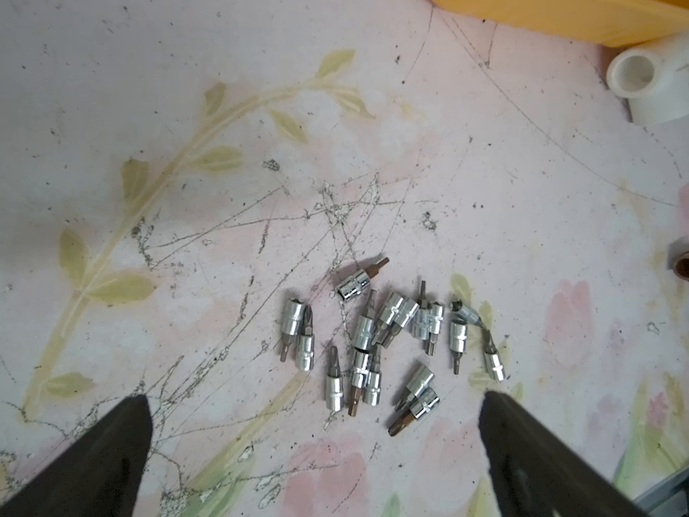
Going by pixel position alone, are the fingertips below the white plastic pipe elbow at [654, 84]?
Yes
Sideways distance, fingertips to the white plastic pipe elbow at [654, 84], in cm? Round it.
Right: 24 cm
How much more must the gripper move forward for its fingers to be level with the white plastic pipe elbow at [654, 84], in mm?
203 mm
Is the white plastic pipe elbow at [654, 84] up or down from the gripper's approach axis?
Up
